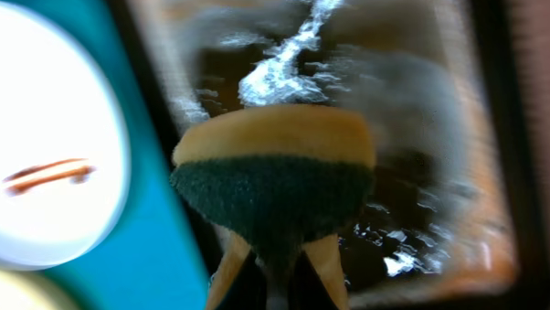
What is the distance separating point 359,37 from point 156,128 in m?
0.14

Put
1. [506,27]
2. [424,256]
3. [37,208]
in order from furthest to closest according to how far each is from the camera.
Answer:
[37,208], [424,256], [506,27]

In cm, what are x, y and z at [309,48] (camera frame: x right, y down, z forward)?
(2.0, -6.3, 17.5)

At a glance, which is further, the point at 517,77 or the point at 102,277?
the point at 102,277

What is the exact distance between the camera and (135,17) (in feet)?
0.60

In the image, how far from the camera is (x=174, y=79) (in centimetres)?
19.1

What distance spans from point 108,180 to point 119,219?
0.03m

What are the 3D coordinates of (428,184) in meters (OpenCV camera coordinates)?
(0.096, 0.018, 0.183)

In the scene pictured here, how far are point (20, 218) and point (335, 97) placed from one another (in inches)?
10.44

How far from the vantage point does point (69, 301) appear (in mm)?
254

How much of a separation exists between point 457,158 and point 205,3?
0.18 m

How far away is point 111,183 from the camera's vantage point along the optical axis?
0.22 metres

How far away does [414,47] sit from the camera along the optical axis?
16.6 cm

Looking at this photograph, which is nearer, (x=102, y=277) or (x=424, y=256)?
(x=424, y=256)

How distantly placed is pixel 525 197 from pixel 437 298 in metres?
0.09

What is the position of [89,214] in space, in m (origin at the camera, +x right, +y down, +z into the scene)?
(-0.144, 0.046, 0.229)

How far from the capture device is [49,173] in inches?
8.95

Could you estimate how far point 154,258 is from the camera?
0.762 feet

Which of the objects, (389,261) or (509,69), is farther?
(389,261)

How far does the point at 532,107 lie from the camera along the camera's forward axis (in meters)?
0.17

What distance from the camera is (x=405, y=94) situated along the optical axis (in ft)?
0.57

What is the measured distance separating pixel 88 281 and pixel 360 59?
0.899 feet

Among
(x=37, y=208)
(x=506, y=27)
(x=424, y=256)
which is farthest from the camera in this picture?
(x=37, y=208)
